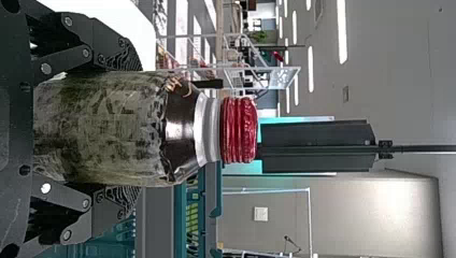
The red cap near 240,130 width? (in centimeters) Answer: 2.1 cm
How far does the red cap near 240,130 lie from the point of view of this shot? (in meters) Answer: 0.134 m
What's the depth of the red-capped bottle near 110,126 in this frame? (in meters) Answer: 0.116 m
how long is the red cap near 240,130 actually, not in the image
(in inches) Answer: 1.6 in
